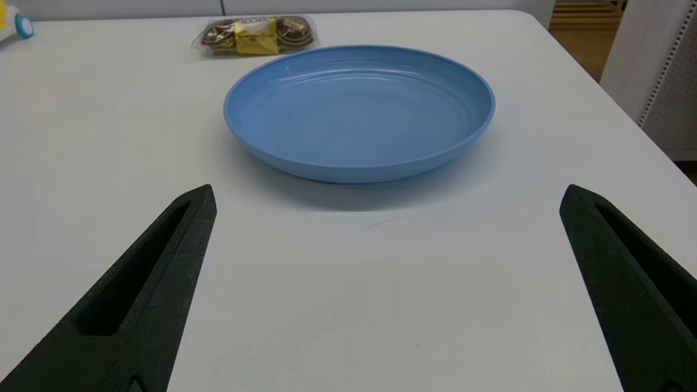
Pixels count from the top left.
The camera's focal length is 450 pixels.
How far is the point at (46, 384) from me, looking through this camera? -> About 6.3 cm.
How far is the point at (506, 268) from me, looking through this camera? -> About 29.2 cm.
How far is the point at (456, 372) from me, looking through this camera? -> About 23.5 cm.
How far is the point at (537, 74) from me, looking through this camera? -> About 50.7 cm.
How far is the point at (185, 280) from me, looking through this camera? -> About 10.3 cm.
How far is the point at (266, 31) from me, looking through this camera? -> About 54.0 cm.
